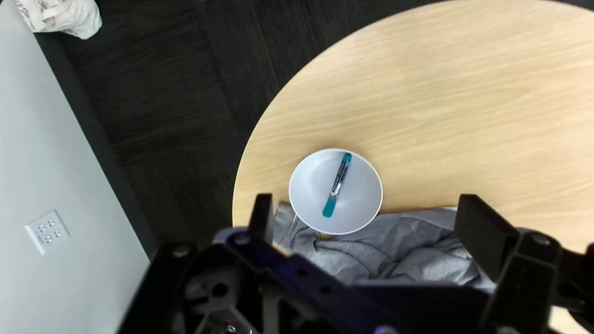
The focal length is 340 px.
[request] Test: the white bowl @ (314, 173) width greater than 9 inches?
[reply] No
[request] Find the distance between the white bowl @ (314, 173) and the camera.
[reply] 26.5 inches
